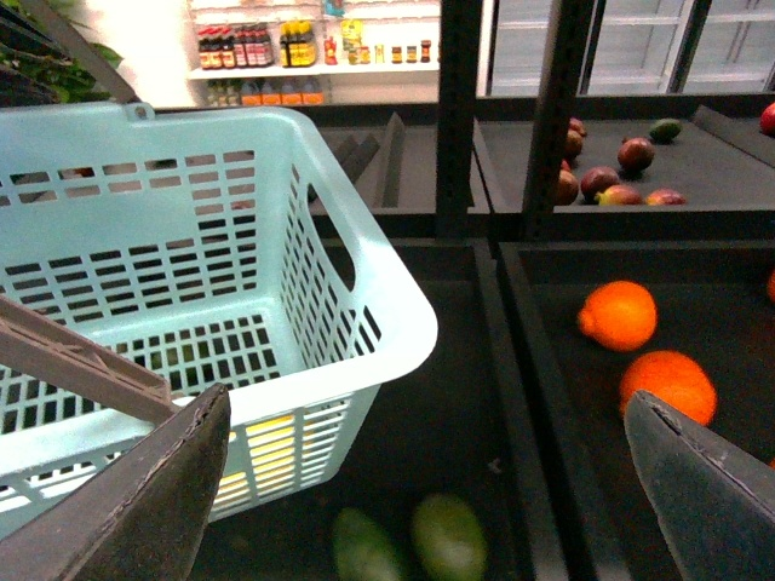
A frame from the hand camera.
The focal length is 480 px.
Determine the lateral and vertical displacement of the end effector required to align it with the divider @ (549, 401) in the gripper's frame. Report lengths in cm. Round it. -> right 15 cm; down 26 cm
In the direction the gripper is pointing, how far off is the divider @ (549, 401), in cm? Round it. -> about 29 cm
